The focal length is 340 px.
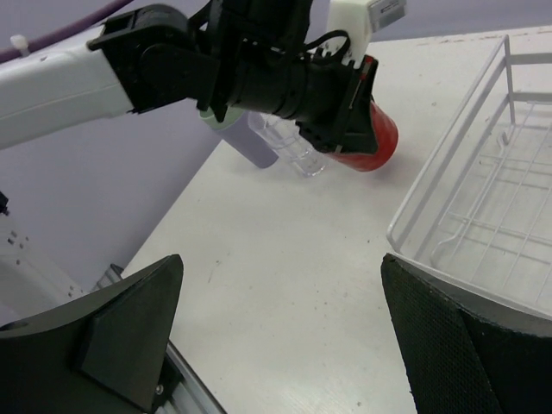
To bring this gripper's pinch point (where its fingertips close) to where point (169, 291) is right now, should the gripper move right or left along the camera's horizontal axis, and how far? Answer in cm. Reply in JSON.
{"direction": "left", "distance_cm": 4.2}

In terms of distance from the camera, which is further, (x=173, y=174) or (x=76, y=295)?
(x=173, y=174)

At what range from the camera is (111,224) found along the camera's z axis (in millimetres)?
752

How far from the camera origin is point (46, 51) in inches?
9.64

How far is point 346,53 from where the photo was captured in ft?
1.022

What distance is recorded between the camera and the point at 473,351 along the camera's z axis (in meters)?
0.076

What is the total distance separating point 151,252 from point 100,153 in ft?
0.760

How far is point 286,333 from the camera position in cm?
45.3

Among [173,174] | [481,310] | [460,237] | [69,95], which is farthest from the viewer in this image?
[173,174]

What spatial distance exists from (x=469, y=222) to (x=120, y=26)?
400mm

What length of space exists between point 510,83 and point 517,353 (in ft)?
1.385

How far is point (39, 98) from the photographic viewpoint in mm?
244

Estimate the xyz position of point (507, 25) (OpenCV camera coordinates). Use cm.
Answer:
(36.2, -30.1, 54.0)

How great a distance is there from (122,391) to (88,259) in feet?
2.473

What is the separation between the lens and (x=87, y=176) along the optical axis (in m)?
0.694

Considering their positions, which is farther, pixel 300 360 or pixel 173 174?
pixel 173 174

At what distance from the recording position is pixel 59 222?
0.684 meters

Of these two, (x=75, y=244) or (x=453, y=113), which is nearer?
(x=453, y=113)

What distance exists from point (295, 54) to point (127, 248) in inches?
26.34

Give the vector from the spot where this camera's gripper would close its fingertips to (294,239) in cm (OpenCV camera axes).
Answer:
(1.9, 2.4, 38.2)

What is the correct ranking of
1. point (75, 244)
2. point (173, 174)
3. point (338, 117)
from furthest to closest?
point (173, 174) > point (75, 244) > point (338, 117)

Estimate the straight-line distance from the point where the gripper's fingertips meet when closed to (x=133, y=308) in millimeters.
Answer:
66

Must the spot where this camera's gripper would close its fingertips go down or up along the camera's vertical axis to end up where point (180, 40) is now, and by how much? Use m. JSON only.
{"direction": "up", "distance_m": 0.140}

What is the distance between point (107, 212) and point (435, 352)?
30.47 inches

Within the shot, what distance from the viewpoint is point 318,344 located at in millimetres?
420

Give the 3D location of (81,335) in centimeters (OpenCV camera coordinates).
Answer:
(-4.5, 2.7, 7.5)

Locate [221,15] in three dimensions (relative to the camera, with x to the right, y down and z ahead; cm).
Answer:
(-4.5, -14.3, 24.4)
